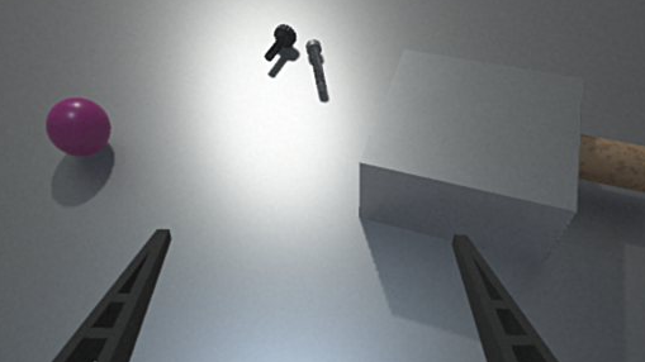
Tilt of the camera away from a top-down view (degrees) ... 39°
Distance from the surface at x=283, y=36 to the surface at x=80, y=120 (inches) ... 5 inches
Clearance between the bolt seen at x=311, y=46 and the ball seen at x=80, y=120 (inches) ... 4 inches
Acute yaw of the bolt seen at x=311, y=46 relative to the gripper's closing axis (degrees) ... 82°
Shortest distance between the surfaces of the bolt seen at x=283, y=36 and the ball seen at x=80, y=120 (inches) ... 4 inches
